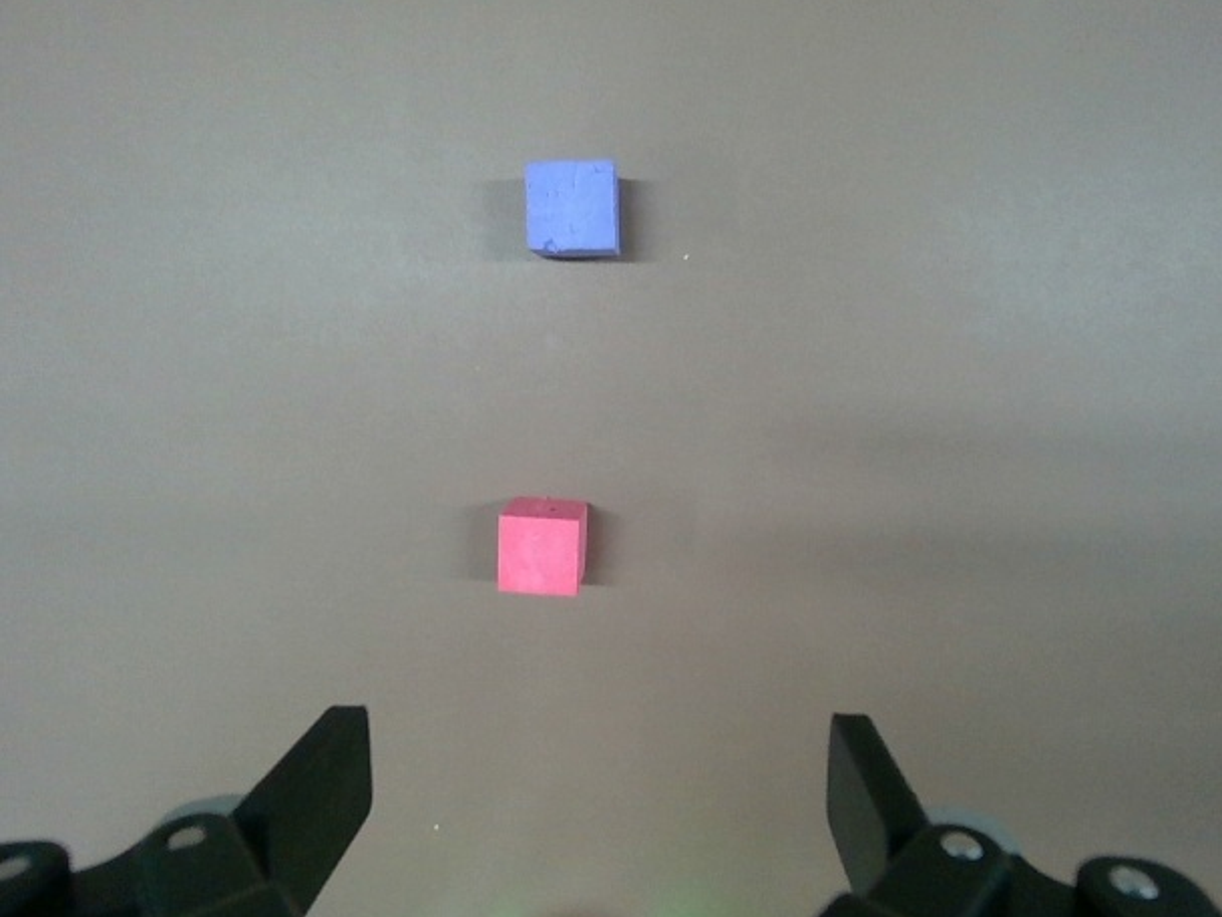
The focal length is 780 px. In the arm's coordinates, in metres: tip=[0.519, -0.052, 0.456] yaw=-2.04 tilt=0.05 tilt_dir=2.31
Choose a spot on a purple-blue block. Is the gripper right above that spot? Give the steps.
Purple-blue block: pixel (573, 202)
Spot straight below the gripper: (648, 460)
Error right in the picture ≈ -0.046 m
Error up in the picture ≈ 0.188 m
Picture right, in the arm's axes = (cos(yaw), sin(yaw)) = (cos(-2.04), sin(-2.04)) = (-0.452, -0.892)
Picture up, in the arm's axes = (-sin(yaw), cos(yaw)) = (0.892, -0.452)
Move = error right × picture right + error up × picture up = -0.046 × (-0.452, -0.892) + 0.188 × (0.892, -0.452) = (0.188, -0.044) m
Target = tip + move = (0.519, -0.052) + (0.188, -0.044) = (0.707, -0.096) m
Distance to move = √(0.188² + (-0.044)²) = 0.193 m
Lined up (within 0.02 m)? 0.193 ≥ 0.02, so no
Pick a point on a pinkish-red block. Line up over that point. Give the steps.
Pinkish-red block: pixel (543, 529)
Spot straight below the gripper: (648, 460)
Error right in the picture ≈ -0.075 m
Error up in the picture ≈ -0.042 m
Picture right, in the arm's axes = (cos(yaw), sin(yaw)) = (cos(-2.04), sin(-2.04)) = (-0.452, -0.892)
Picture up, in the arm's axes = (-sin(yaw), cos(yaw)) = (0.892, -0.452)
Move = error right × picture right + error up × picture up = -0.075 × (-0.452, -0.892) + (-0.042) × (0.892, -0.452) = (-0.004, 0.086) m
Target = tip + move = (0.519, -0.052) + (-0.004, 0.086) = (0.515, 0.034) m
Distance to move = √((-0.004)² + 0.086²) = 0.086 m
Lined up before moving (within 0.02 m)? 0.086 ≥ 0.02, so no
